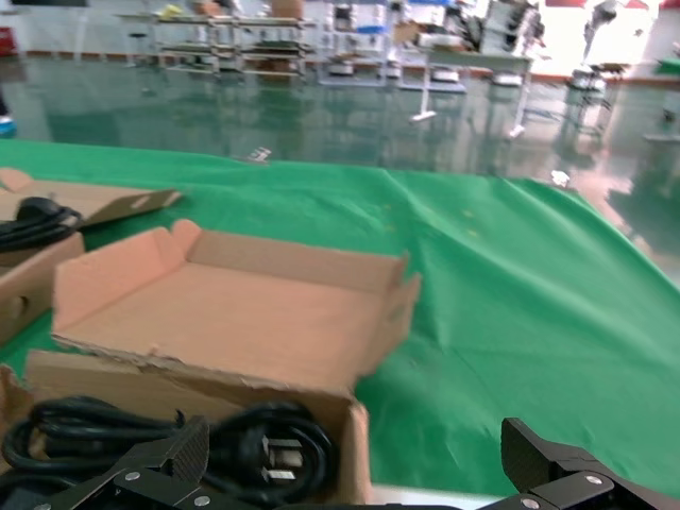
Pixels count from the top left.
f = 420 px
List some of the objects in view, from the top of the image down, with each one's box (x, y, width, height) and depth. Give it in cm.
- open cardboard box: [393, 21, 29, 23]; 309.8 cm
- black stool: [129, 32, 19, 34]; 533.2 cm
- green tablecloth: [0, 141, 680, 355]; 40.3 cm
- open cardboard box: [0, 168, 180, 177]; 35.6 cm
- black power cable: [0, 197, 83, 56]; 38.5 cm
- open cardboard box: [53, 220, 367, 284]; 35.5 cm
- open cardboard box: [0, 351, 371, 153]; 28.4 cm
- black power cable: [0, 396, 338, 112]; 24.5 cm

